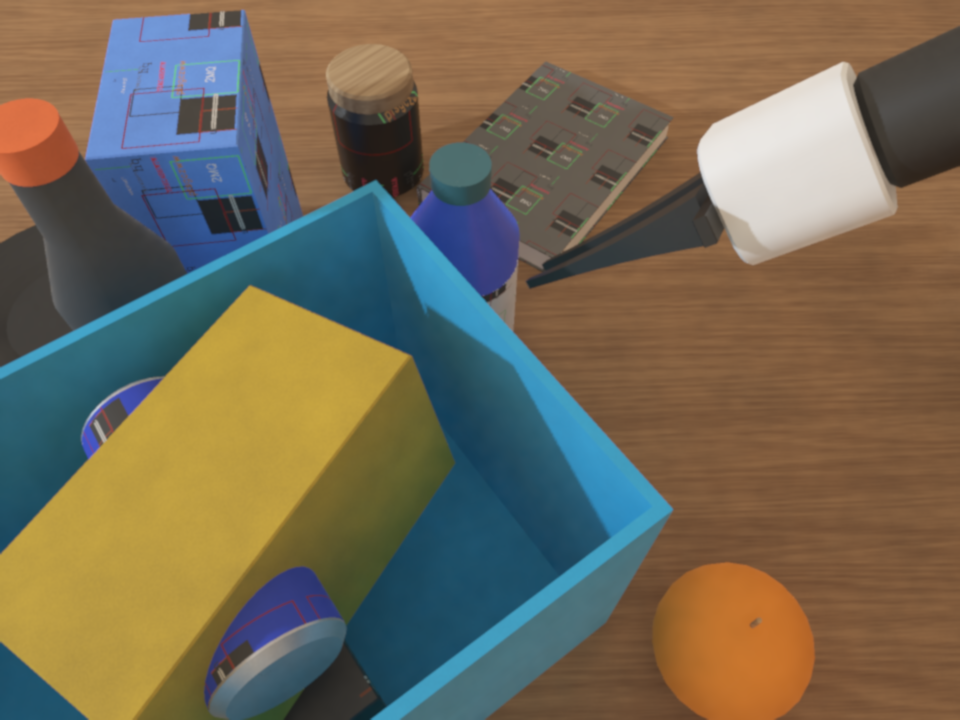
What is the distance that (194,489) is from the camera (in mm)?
275

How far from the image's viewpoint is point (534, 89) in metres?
0.617

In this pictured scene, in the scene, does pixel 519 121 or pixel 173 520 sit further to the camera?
pixel 519 121

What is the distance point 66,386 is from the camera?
12.74 inches

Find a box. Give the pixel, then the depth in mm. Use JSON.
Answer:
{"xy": [191, 134], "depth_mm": 363}

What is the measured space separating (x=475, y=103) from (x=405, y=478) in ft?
1.345

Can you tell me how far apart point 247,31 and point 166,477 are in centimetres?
26.1

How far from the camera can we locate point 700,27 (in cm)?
69.4

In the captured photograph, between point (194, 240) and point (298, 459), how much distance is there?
0.618 ft

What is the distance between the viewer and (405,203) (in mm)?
579

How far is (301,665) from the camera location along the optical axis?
10.69 inches

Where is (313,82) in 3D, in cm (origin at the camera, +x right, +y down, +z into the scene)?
(-14.3, -23.8, 65.3)

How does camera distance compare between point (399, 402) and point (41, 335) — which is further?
point (41, 335)

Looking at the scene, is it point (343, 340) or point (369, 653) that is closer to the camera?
point (343, 340)

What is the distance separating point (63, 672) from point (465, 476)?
249 millimetres

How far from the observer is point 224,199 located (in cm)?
38.7

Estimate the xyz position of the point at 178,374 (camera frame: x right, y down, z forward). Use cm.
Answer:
(-12.2, 0.6, 30.8)

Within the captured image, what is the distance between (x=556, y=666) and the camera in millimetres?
404
